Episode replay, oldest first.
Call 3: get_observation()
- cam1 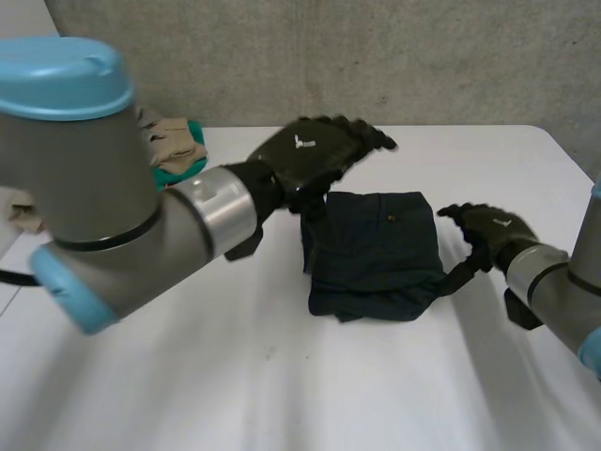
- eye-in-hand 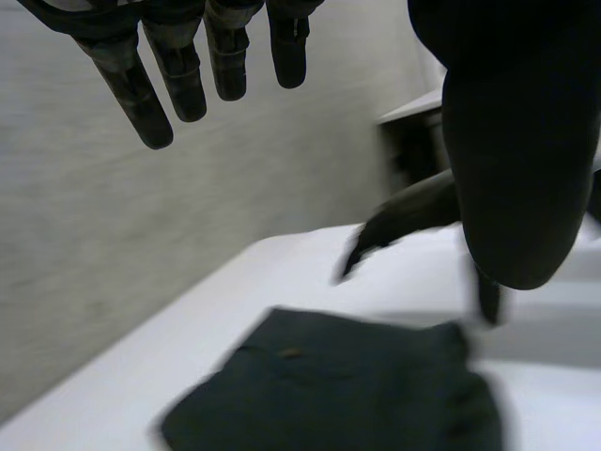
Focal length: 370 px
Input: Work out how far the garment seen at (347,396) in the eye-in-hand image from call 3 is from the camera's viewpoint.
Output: 33.9 cm
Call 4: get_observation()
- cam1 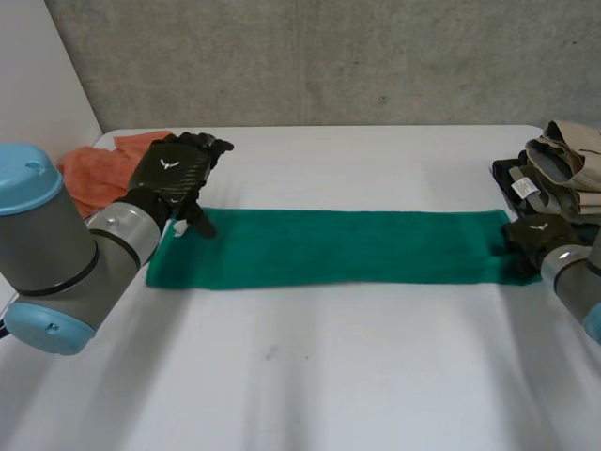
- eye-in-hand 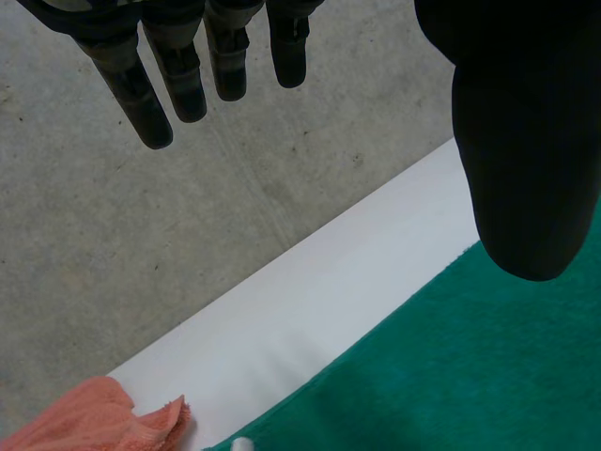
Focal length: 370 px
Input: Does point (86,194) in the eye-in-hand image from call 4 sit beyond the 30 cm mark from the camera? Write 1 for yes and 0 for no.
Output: 1
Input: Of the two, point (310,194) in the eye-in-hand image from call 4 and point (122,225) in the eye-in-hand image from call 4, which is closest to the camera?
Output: point (122,225) in the eye-in-hand image from call 4
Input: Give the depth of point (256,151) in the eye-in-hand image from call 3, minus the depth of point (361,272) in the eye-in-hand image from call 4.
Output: 57.0 cm
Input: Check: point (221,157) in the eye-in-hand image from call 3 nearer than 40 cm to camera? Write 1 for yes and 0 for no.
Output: 0
